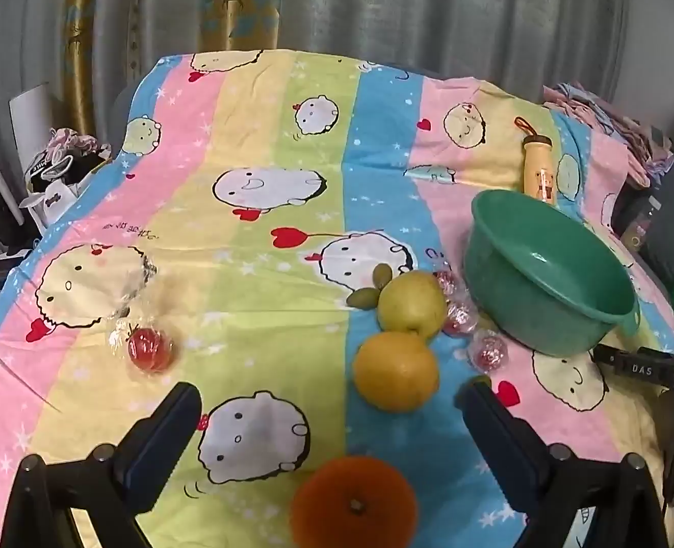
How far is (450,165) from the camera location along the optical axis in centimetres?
54.4

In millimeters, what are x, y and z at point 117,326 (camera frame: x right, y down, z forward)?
(-194, 42, 223)

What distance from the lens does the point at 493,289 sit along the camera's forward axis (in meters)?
0.24

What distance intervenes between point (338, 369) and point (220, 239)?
0.20 m

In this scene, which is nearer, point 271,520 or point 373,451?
point 271,520

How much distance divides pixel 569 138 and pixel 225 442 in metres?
0.84

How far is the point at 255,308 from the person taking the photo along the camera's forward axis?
10.18 inches

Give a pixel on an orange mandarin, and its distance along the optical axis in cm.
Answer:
[354,512], 10.8 cm

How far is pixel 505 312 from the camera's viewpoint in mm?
236

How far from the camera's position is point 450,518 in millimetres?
135

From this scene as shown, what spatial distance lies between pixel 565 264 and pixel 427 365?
0.29 metres

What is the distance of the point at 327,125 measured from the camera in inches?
20.20

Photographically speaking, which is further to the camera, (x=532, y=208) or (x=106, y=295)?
(x=532, y=208)

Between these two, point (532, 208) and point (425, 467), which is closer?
point (425, 467)

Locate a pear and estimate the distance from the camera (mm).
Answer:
(410, 301), 221 mm

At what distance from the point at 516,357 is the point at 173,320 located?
301 millimetres

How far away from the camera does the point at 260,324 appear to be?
0.25 m

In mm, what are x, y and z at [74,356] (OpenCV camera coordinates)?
(-227, 66, 191)

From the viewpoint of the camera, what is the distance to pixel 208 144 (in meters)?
0.50
